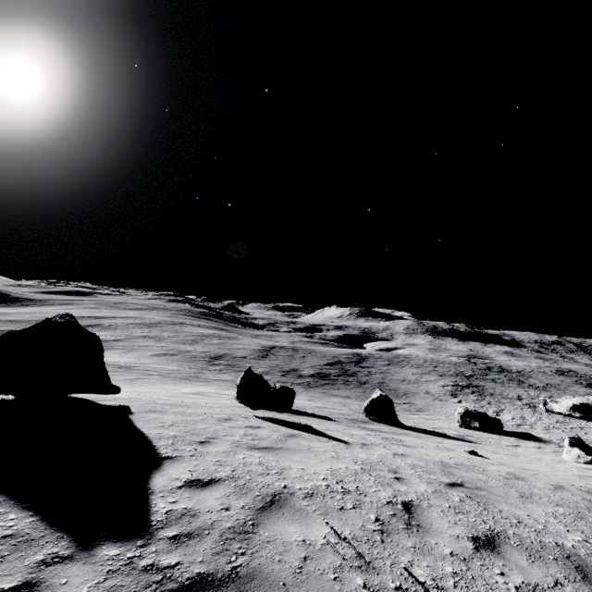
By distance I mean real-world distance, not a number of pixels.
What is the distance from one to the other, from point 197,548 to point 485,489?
20.6 feet

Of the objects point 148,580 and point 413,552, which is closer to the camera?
point 148,580

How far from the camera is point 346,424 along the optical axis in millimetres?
15219

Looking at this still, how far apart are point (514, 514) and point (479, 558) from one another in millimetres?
2236

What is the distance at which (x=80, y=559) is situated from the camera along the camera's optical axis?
2.76 meters

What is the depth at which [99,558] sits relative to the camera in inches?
110

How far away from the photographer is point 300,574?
2973 millimetres

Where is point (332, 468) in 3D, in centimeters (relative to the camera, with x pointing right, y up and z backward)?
(74, -349, -599)

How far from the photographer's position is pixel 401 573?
3252mm

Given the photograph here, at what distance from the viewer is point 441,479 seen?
21.5ft

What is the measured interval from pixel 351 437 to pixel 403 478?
13.2 feet

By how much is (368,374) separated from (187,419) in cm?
4352

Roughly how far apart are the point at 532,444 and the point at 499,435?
2.18 meters

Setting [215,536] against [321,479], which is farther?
[321,479]

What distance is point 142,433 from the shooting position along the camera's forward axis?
636 centimetres

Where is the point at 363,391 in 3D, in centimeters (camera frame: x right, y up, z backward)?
(864, -1233, -3812)

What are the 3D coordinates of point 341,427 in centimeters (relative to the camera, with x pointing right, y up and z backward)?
(200, -574, -1290)

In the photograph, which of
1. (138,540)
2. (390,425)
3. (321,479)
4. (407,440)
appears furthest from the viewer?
(390,425)

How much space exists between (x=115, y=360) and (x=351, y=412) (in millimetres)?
25960

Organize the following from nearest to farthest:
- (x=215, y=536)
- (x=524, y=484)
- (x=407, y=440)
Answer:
(x=215, y=536) → (x=524, y=484) → (x=407, y=440)

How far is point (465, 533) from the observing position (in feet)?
14.0

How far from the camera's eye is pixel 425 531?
4.12 m

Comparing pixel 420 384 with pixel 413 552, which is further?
pixel 420 384
